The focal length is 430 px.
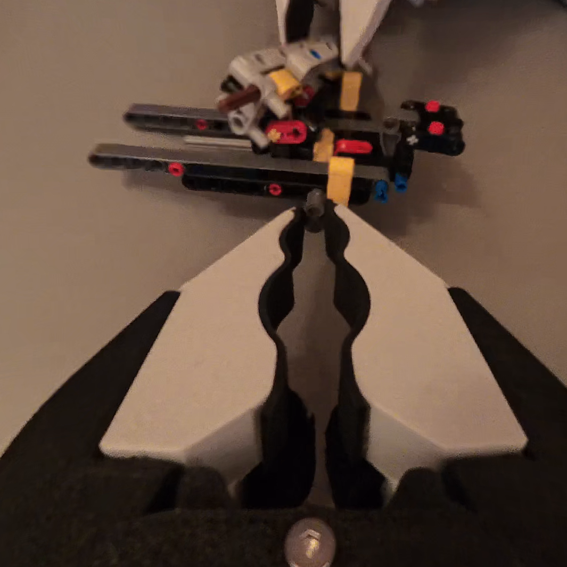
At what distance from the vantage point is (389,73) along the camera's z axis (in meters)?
0.219

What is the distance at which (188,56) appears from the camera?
21.7cm

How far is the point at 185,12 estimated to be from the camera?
0.229m

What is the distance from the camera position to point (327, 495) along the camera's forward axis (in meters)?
0.148

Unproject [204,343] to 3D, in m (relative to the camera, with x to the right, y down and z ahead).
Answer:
(-0.014, 0.011, 0.084)

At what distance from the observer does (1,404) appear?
15.6 cm

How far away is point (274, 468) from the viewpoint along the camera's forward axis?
0.493 feet

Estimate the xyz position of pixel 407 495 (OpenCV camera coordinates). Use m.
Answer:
(0.017, 0.028, 0.059)

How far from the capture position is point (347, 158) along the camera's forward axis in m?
0.145

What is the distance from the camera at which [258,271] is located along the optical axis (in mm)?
102

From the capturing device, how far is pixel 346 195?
0.478ft

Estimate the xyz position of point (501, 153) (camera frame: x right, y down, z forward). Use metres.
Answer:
(0.111, -0.066, 0.202)
